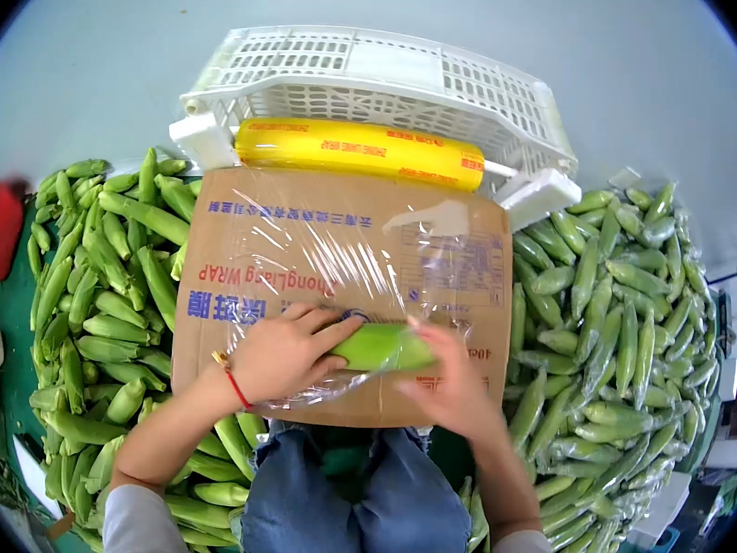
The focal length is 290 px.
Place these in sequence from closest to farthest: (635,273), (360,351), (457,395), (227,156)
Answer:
(457,395), (360,351), (227,156), (635,273)

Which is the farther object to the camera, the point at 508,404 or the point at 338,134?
the point at 508,404

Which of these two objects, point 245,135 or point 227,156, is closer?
point 227,156

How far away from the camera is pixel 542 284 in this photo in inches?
22.00

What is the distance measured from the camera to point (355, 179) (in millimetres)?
395

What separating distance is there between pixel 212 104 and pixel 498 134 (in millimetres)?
499

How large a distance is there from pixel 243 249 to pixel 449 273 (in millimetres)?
284

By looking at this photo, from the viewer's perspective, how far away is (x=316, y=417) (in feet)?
1.113

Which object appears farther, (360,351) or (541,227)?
(541,227)

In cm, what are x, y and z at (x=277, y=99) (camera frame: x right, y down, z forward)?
(-16.2, -31.6, 41.7)

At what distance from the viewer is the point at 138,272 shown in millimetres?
488

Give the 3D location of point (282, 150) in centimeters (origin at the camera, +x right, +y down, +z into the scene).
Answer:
(-13.6, -20.1, 40.5)

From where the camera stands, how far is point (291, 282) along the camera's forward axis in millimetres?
355

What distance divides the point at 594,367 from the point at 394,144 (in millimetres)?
637

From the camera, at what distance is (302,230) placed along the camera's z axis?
1.217ft

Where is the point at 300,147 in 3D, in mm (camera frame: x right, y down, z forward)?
(-107, -203, 405)

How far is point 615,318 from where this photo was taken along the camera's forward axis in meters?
0.503

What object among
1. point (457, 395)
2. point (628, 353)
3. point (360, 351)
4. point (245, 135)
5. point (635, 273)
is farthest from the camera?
point (635, 273)

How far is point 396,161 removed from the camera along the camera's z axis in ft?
1.387

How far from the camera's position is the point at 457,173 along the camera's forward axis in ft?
1.427

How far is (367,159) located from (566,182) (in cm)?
29.9

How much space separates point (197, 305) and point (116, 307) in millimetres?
418

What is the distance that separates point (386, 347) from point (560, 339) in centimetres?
49.9
